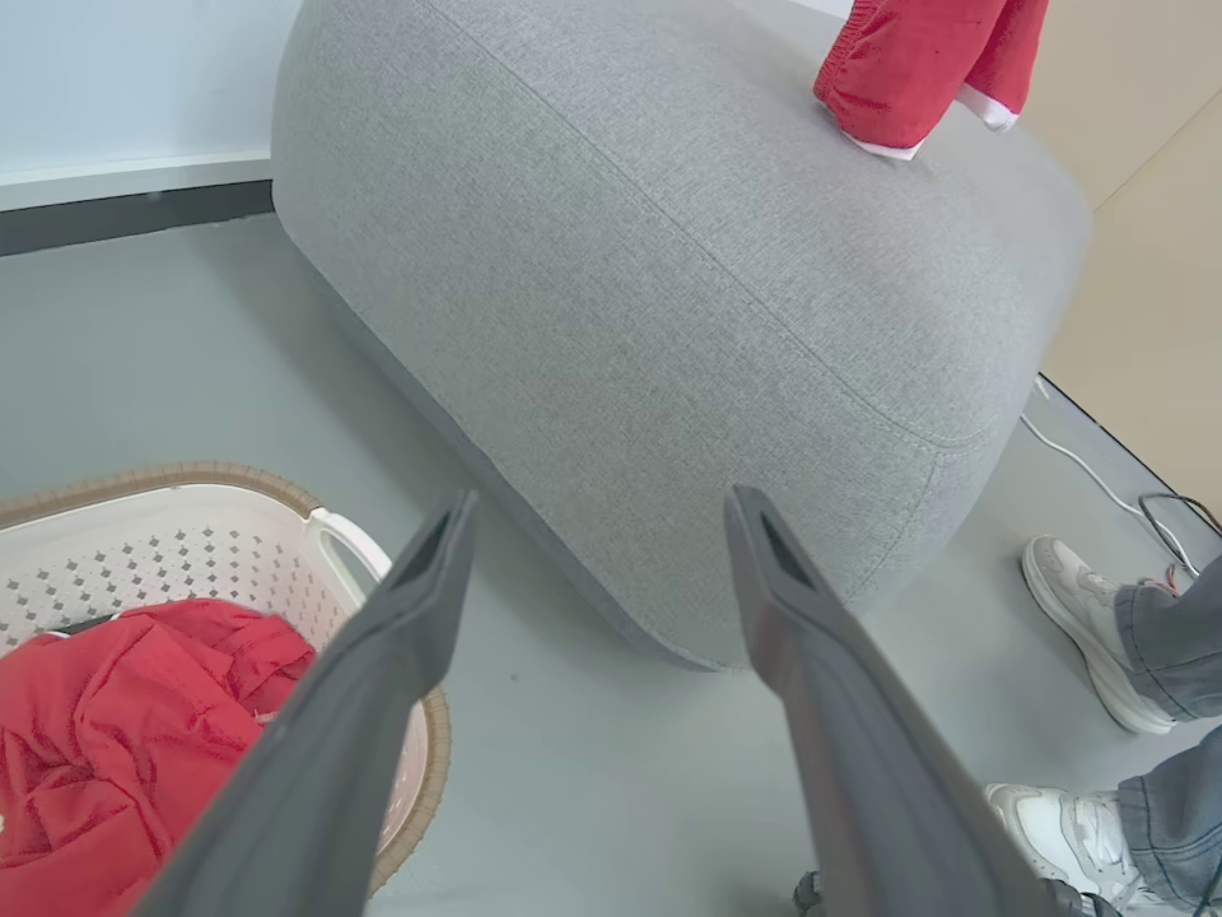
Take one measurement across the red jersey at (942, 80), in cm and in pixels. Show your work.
Actual size ≈ 14.1 cm
Opposite edges: (816, 80), (1030, 80)
Size in the image = 1030 - 816 = 214 px
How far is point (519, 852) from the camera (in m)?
0.412
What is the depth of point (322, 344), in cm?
56.9
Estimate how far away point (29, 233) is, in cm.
48.2
